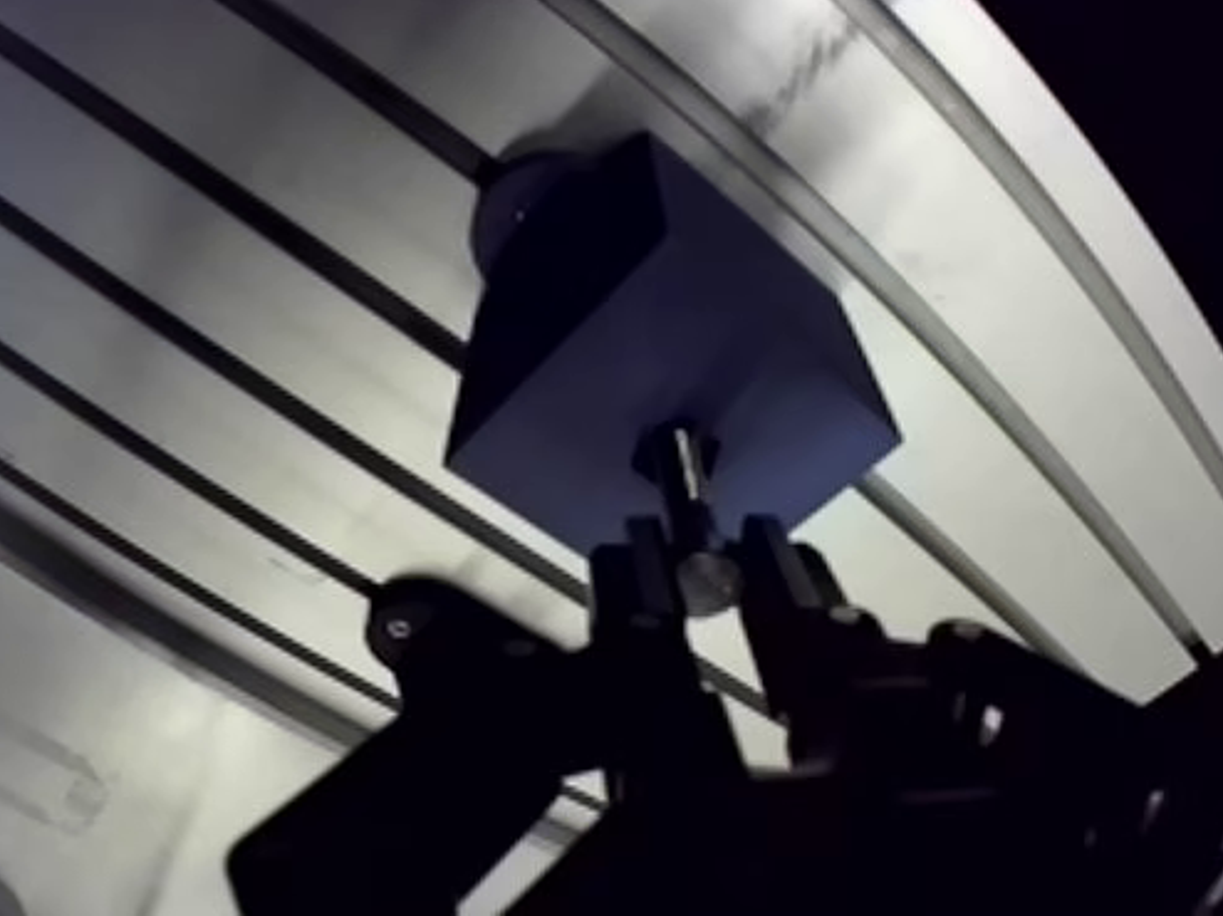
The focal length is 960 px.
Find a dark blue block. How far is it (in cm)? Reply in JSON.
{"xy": [659, 323], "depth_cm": 18.8}
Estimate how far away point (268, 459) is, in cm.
30.4
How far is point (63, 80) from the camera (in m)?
0.232
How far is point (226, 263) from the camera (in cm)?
26.2
